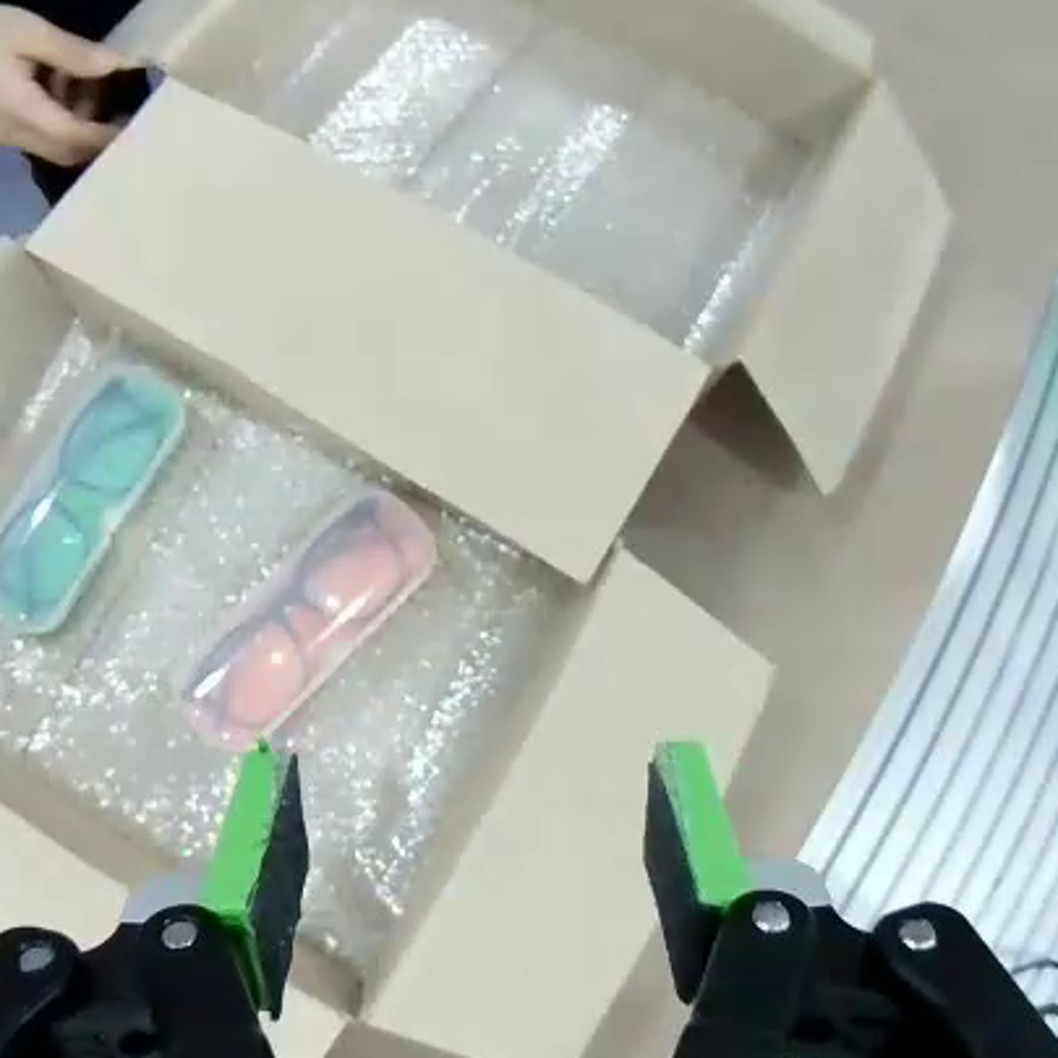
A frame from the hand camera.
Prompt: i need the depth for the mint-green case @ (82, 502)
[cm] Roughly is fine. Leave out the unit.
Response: 53

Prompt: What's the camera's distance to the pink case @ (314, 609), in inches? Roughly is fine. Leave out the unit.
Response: 21

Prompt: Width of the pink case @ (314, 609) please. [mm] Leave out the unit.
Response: 57

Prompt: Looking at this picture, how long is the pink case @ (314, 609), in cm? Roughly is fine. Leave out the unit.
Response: 16

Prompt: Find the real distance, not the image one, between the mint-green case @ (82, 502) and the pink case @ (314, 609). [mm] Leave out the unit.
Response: 153

